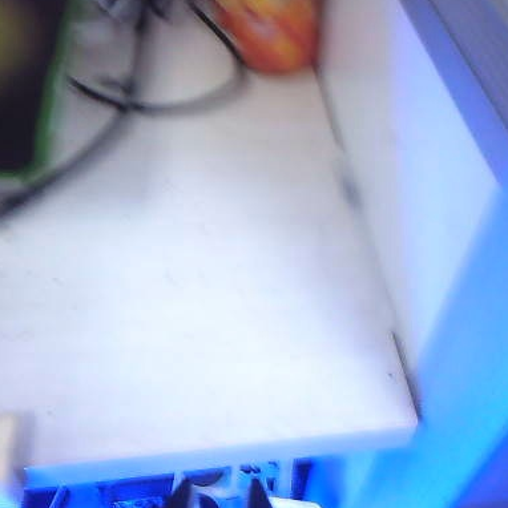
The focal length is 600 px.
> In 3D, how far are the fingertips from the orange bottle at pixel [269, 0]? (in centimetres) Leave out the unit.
40.9
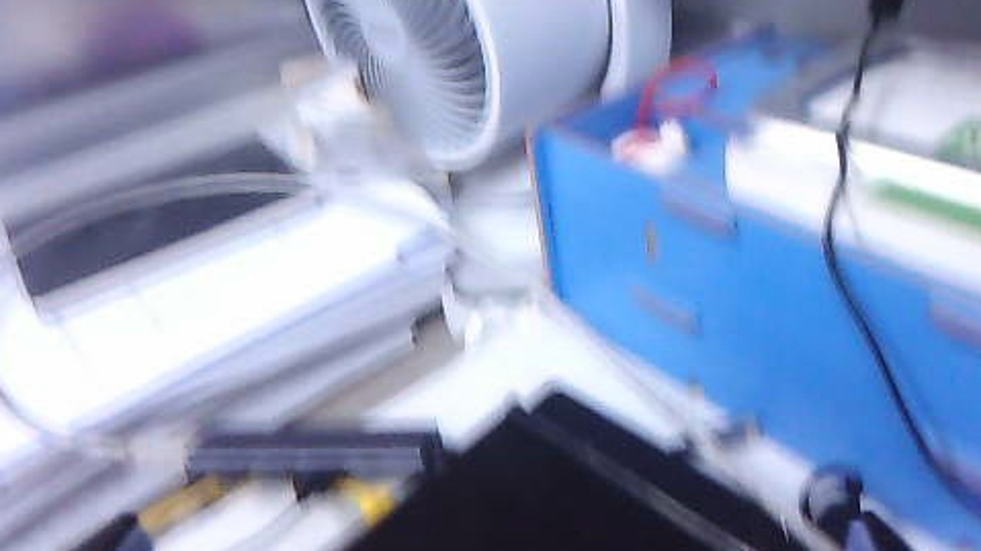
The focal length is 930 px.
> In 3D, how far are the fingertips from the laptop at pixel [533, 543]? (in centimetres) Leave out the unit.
27.6
